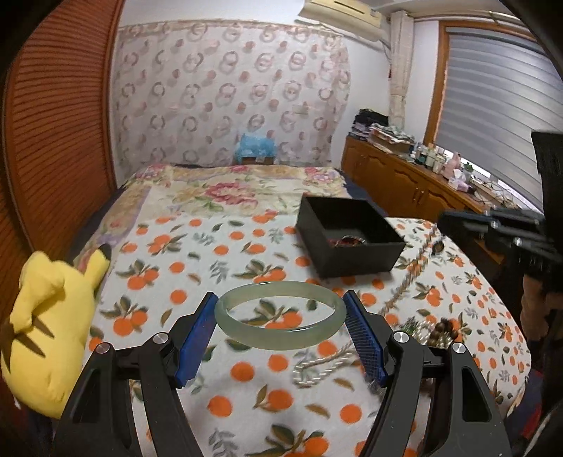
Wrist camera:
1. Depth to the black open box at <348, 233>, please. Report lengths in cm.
37.6 centimetres
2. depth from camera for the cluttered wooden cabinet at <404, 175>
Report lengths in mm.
1467 millimetres
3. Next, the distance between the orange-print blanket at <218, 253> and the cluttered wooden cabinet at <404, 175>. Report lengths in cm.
167.1 centimetres
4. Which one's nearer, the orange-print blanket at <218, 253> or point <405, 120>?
the orange-print blanket at <218, 253>
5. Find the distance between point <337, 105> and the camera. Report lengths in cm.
186.6 centimetres
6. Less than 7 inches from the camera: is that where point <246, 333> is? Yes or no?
yes
